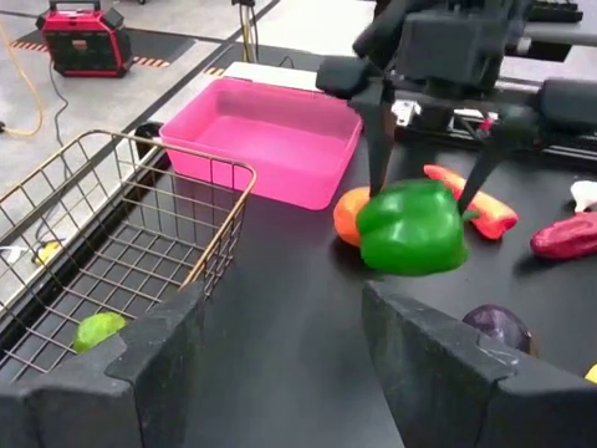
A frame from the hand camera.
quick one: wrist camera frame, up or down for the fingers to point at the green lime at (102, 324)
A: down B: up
A
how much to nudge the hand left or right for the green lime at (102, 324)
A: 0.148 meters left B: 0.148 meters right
A
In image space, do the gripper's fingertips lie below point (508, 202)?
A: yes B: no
A
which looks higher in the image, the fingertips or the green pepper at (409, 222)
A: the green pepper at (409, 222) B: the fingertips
A
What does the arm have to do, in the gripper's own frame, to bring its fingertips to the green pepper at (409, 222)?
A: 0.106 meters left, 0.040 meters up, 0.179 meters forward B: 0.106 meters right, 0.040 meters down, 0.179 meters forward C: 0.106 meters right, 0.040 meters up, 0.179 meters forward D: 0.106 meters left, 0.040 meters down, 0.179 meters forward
B
